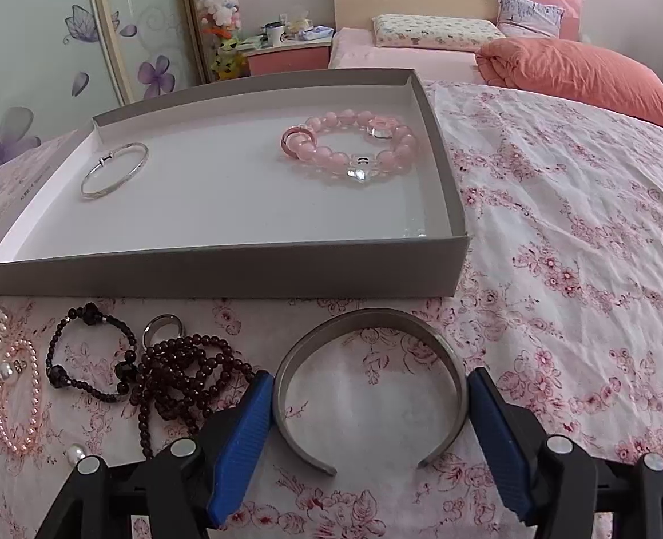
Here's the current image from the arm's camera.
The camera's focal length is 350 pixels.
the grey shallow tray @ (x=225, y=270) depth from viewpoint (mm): 136
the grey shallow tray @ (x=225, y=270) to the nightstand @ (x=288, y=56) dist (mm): 1879
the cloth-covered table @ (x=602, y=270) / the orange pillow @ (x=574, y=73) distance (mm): 1015
